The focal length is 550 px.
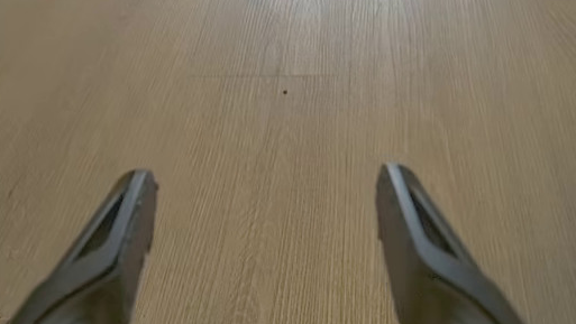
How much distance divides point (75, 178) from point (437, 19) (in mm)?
433

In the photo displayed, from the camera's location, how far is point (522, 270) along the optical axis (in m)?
0.440

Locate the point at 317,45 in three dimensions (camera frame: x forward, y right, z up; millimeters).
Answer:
(630, 34, 134)

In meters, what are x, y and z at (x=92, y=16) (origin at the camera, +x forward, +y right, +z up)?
(0.724, -0.266, 0.197)

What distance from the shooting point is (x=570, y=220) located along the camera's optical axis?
46.1cm

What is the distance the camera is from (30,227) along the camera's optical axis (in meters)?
0.518

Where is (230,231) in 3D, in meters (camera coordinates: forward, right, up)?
(0.491, -0.050, -0.060)

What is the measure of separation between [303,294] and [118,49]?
1.303 ft

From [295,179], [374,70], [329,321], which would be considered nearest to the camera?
[329,321]

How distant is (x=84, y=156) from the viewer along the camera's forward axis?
22.25 inches

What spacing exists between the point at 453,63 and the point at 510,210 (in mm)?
184

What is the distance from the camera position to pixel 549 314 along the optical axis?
1.371 feet

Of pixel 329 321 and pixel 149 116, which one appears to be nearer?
pixel 329 321

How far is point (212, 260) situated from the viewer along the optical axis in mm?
476

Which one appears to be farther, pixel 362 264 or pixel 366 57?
pixel 366 57

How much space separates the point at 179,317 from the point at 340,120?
23.8 cm

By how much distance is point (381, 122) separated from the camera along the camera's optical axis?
549 millimetres

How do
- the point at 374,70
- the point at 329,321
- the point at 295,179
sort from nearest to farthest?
the point at 329,321 < the point at 295,179 < the point at 374,70

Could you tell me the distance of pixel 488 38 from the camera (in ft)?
1.978

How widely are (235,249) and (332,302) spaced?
9.3cm

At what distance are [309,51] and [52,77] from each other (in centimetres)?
31.3

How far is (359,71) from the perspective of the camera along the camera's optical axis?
1.953ft

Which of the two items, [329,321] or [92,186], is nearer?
[329,321]
